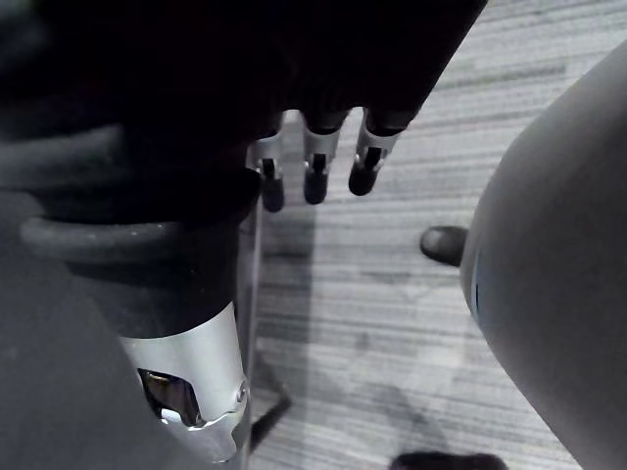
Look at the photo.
distance camera to the point at (22, 207) (inches)	1.9
distance camera to the point at (525, 81) (inches)	18.7
distance camera to the point at (168, 341) (inches)	2.6
distance camera to the point at (405, 406) (inches)	20.6
distance camera to the point at (314, 231) (inches)	23.7
distance camera to the point at (269, 351) (inches)	24.7
distance camera to the point at (266, 448) (inches)	24.3
3D dist the point at (525, 81) to the point at (314, 231) (inches)	17.2
